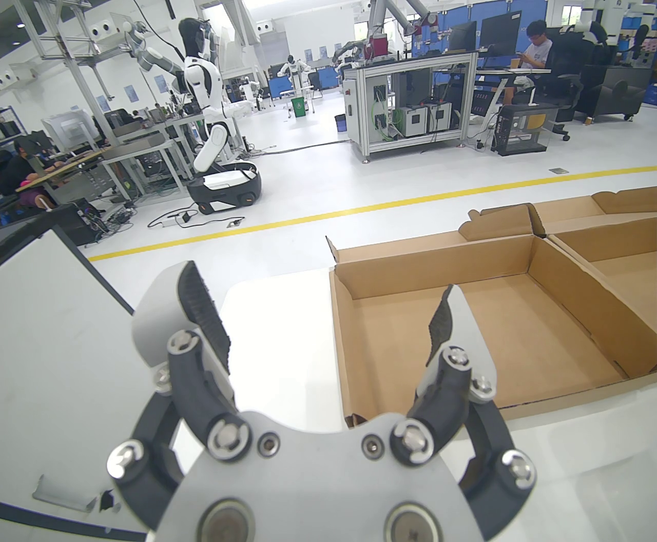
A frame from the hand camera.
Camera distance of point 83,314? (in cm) Roughly 40.5 cm.
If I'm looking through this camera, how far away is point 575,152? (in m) Close to 2.236 m.
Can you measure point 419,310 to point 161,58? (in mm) Just about 3483 mm.
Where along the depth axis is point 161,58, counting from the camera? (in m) Somewhere near 2.329 m.
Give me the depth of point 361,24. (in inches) It's 170.1 in away.
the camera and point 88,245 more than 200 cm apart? Yes
